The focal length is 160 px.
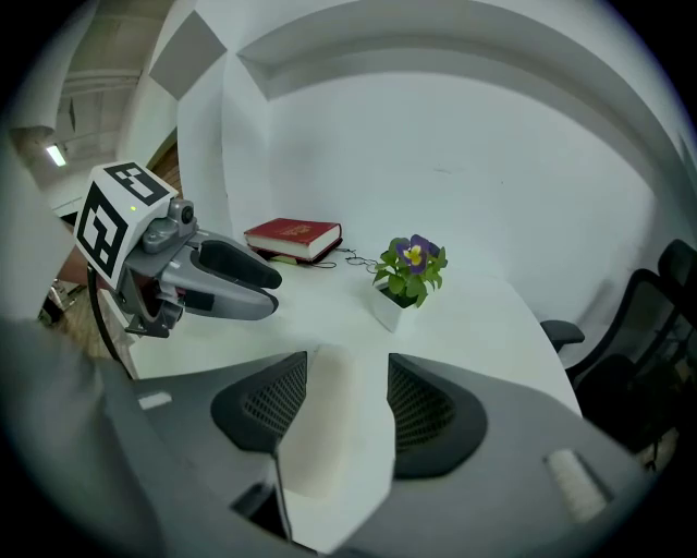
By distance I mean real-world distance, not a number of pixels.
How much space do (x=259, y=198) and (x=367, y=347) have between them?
56.1 centimetres

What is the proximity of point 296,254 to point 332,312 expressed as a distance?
193mm

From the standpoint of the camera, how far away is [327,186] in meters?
0.461

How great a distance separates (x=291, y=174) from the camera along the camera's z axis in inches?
18.71

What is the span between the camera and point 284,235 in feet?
1.390

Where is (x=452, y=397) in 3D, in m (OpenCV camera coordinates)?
(0.035, 0.040, 0.042)

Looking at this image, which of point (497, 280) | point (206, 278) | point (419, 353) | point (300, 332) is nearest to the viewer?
point (206, 278)

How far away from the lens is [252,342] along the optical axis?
0.779 feet

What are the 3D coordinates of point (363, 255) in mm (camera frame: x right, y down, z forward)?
(50, -71, 523)

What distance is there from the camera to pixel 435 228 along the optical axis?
41.6cm

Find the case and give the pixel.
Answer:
(326, 436)

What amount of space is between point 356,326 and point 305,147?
0.521 m

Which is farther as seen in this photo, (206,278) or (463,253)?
(463,253)

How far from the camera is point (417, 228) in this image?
0.435 metres

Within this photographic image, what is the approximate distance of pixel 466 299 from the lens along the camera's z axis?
326 mm

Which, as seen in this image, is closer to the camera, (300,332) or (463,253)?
(300,332)

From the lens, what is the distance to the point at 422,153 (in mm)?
333

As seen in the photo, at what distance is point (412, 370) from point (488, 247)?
0.496m
